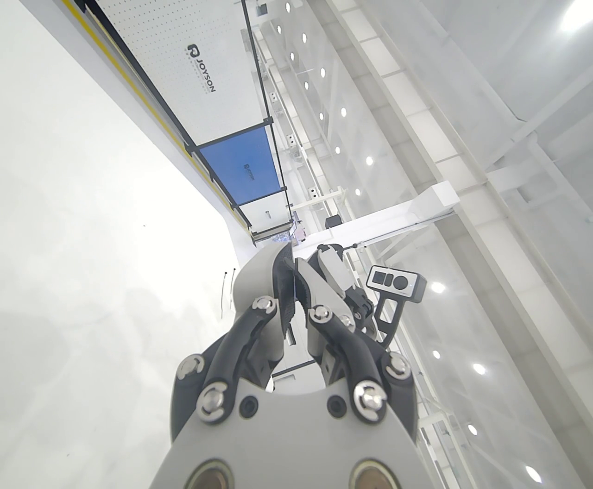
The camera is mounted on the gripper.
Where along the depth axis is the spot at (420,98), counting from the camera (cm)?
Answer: About 317.3 centimetres
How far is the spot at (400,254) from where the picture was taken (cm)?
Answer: About 406.7 centimetres
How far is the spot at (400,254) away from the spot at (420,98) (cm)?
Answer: About 259.6 centimetres
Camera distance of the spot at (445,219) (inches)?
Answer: About 121.3 inches
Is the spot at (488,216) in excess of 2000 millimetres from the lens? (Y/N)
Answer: Y
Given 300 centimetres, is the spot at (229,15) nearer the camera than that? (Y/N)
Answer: Y
